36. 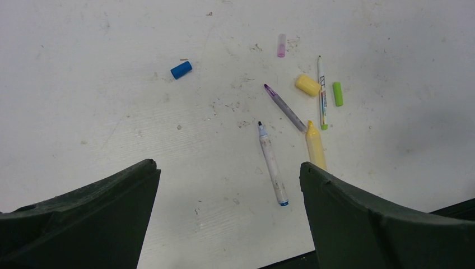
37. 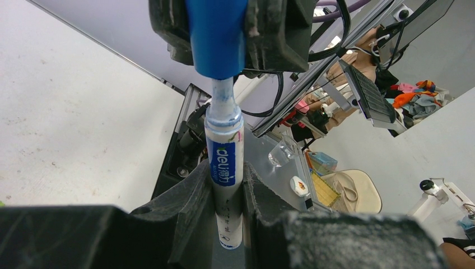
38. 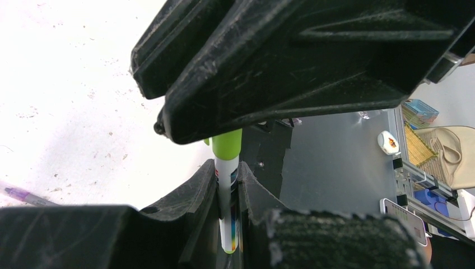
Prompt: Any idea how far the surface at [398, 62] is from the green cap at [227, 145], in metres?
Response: about 0.062 metres

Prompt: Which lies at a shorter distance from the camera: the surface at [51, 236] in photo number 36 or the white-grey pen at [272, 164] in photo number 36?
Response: the surface at [51, 236] in photo number 36

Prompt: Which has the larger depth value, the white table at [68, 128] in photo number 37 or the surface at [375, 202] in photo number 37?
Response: the surface at [375, 202] in photo number 37

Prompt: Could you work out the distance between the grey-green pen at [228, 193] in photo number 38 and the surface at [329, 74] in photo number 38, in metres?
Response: about 0.065 metres

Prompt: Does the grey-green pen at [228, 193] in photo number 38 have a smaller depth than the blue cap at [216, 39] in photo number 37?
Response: no

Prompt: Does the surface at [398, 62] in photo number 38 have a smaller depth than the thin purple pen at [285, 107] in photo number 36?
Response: yes

